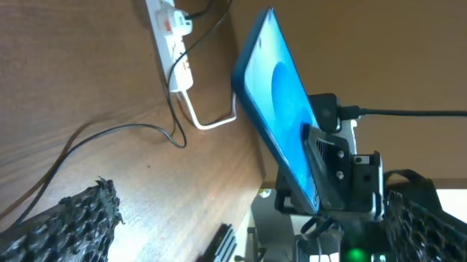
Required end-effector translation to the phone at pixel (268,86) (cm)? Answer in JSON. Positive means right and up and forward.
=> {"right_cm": 0.7, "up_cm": 0.1, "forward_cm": 9.4}
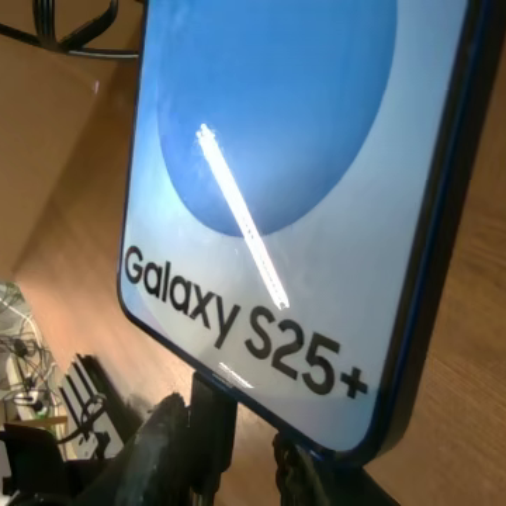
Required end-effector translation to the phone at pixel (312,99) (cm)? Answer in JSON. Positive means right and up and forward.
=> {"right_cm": 1.1, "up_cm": 6.3, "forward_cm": 0.1}
